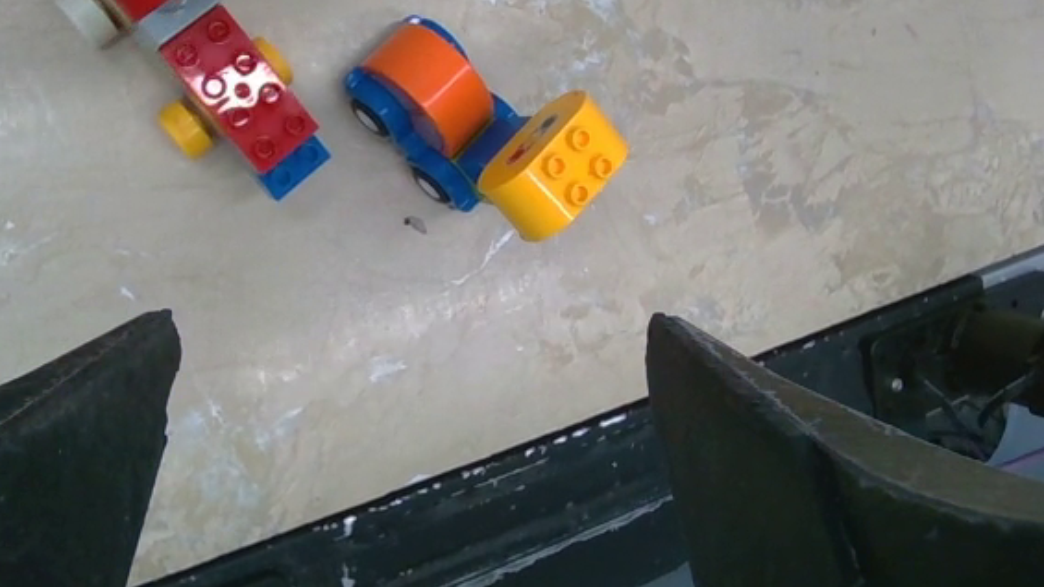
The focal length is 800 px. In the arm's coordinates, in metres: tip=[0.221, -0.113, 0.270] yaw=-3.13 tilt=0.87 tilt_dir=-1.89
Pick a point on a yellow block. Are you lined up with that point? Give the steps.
Yellow block: pixel (547, 174)
Where the gripper would land if it went straight down: (240, 228)
Gap right in the picture ≈ 0.106 m
Gap up in the picture ≈ 0.028 m
Picture right, in the arm's axes = (cos(yaw), sin(yaw)) = (cos(-3.13), sin(-3.13)) = (-1.000, -0.012)
Picture up, in the arm's axes = (-sin(yaw), cos(yaw)) = (0.012, -1.000)
Move = gap right × picture right + gap up × picture up = 0.106 × (-1.000, -0.012) + 0.028 × (0.012, -1.000) = (-0.106, -0.029) m
New position = tip + move = (0.221, -0.113) + (-0.106, -0.029) = (0.115, -0.142) m
Length of the move = √((-0.106)² + (-0.029)²) = 0.110 m
Lined up (within 0.02 m)? 0.110 ≥ 0.02, so no
